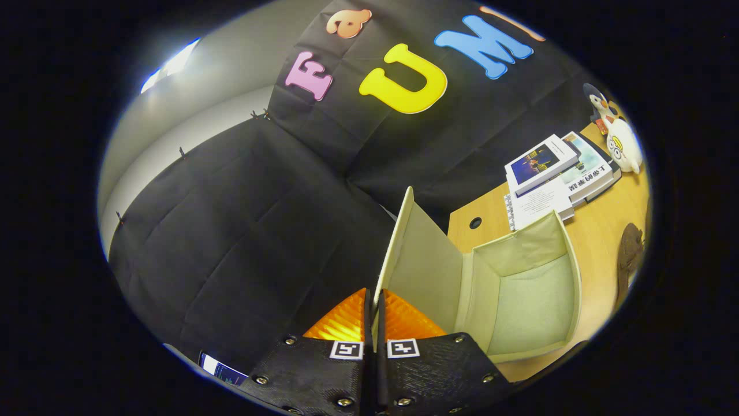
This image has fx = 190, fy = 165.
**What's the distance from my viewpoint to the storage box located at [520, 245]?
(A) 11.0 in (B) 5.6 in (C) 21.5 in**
(A) 11.0 in

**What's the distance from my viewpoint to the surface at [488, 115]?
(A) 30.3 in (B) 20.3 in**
(B) 20.3 in

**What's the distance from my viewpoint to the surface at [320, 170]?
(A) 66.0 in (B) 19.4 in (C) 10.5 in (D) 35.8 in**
(D) 35.8 in

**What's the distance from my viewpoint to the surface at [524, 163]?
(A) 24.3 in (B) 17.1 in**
(B) 17.1 in

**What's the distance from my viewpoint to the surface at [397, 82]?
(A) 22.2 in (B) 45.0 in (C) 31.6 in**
(A) 22.2 in

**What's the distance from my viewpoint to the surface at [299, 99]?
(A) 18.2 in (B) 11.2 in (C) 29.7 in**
(C) 29.7 in

